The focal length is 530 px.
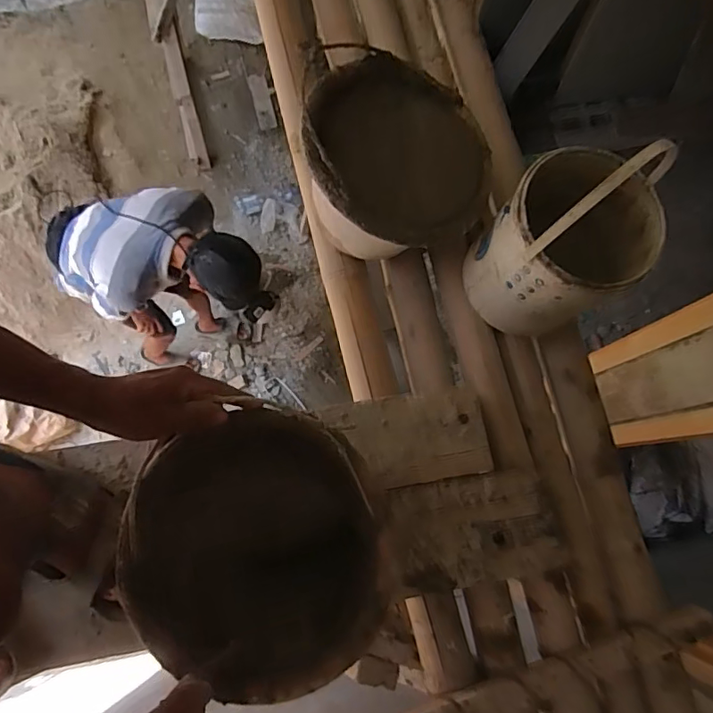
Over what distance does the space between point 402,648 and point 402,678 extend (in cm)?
56.6

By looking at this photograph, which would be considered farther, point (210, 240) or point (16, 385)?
point (210, 240)

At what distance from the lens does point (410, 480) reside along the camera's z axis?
0.665m

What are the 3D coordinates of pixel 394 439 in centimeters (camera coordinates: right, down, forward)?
(4.9, 10.6, 66.8)

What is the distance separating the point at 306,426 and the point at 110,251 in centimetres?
126.3

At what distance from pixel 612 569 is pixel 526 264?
45.7cm

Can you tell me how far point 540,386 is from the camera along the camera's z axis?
79.6 cm

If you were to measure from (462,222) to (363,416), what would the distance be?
27.5 cm

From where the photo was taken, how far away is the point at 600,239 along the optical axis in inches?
30.17

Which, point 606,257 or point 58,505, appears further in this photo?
point 606,257

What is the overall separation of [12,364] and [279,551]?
0.308 meters

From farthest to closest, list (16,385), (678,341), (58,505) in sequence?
1. (678,341)
2. (58,505)
3. (16,385)

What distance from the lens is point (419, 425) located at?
26.71 inches

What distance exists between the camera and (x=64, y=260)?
1.733m

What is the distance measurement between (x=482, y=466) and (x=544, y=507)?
0.096m

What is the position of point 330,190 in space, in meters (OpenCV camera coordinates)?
(-0.030, -0.190, 0.612)

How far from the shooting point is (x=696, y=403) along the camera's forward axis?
93.2 centimetres

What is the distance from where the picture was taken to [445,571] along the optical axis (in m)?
0.639

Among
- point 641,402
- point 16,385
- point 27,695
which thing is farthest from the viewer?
point 27,695

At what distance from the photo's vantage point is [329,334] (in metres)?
2.873

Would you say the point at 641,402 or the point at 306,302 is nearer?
the point at 641,402

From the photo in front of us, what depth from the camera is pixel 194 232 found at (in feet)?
5.158

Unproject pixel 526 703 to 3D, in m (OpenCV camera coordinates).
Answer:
(0.213, 0.434, 0.644)
